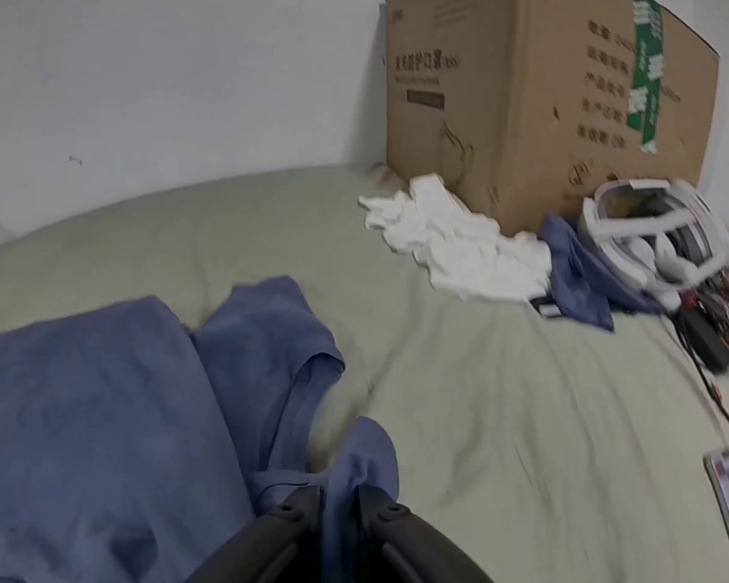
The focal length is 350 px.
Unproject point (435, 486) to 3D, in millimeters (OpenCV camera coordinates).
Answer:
(52, 133, 214)

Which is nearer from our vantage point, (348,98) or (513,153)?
(513,153)

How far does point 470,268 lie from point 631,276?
0.23 metres

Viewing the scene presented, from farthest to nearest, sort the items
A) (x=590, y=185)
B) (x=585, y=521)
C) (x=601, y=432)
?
(x=590, y=185), (x=601, y=432), (x=585, y=521)

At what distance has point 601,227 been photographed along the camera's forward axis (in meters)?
0.40

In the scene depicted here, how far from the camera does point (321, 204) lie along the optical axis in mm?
676

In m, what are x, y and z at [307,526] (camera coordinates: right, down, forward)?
(-0.014, 0.060, 0.075)

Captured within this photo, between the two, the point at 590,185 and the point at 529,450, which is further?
the point at 590,185

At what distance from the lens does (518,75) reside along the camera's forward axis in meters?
0.37

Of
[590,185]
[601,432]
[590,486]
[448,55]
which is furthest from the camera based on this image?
[448,55]

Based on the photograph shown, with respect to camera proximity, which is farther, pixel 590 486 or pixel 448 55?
pixel 448 55

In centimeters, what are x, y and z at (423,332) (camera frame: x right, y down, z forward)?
(6.0, 4.1, 35.1)

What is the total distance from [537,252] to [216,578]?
1.506 feet

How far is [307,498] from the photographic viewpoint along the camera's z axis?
0.300ft

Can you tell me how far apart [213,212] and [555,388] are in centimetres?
66.5

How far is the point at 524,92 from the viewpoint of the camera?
38.6 centimetres

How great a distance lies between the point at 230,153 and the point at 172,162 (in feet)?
0.56

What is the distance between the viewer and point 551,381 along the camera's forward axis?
0.30 m

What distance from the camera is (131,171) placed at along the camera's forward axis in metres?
0.85

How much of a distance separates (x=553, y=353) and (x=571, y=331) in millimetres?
58

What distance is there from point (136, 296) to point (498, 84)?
56.5cm

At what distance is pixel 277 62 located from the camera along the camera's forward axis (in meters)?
0.81

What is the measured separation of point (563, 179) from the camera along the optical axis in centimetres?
46.3
